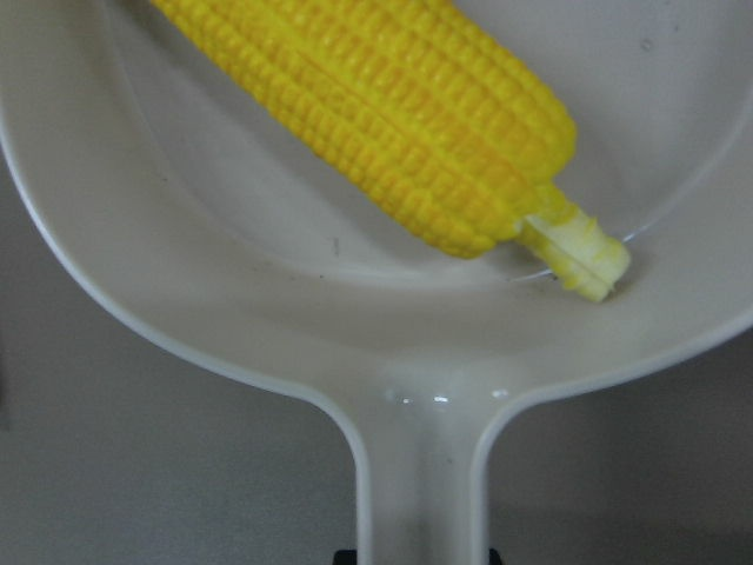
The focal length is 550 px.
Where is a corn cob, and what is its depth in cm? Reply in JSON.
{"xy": [395, 88], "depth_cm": 13.3}
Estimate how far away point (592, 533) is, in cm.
21.2
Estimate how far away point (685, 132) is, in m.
0.16
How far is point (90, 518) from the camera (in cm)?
28.1
